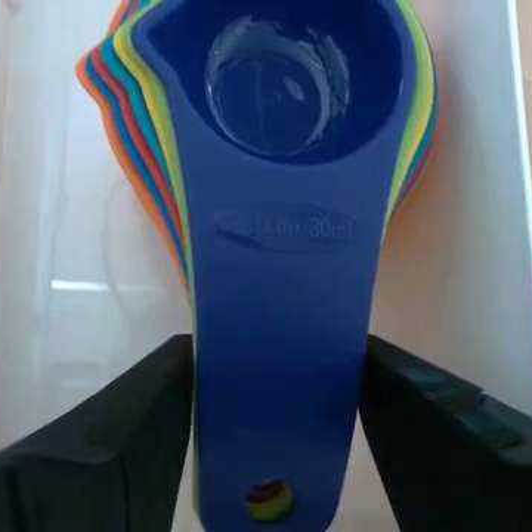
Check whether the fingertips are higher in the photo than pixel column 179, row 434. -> yes
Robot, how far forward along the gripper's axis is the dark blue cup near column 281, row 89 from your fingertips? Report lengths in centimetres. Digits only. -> 2.6
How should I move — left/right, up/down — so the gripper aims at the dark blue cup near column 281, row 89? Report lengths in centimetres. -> 0.1 right, 5.6 up
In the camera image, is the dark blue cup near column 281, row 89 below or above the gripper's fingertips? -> above
